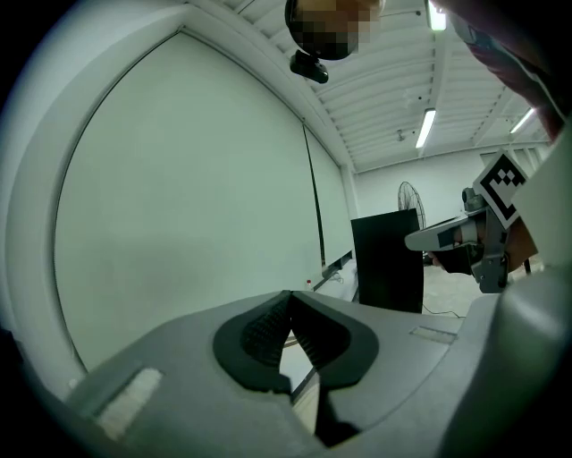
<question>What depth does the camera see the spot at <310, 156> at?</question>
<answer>59.8 in</answer>
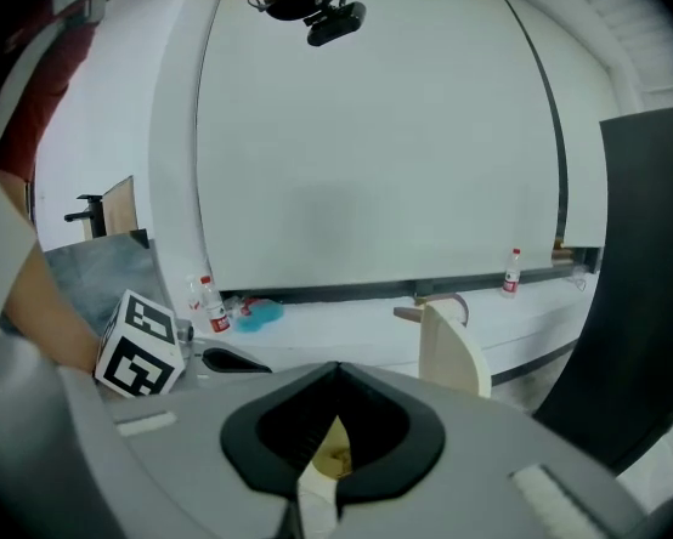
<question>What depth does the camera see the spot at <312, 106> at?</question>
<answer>20.3 in</answer>
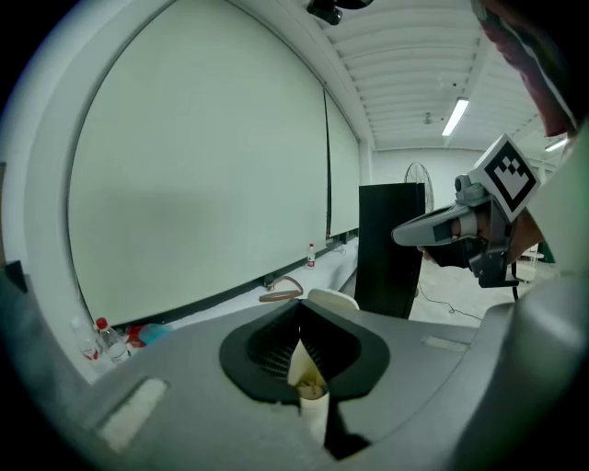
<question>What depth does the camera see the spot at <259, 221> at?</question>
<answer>29.4 in</answer>
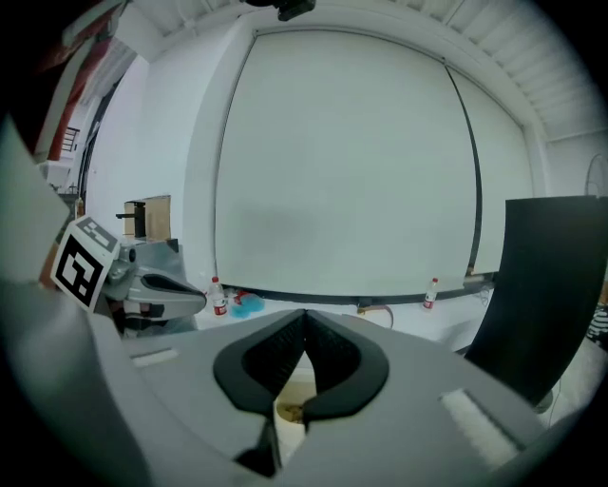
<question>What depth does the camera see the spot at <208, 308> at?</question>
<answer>24.6 in</answer>
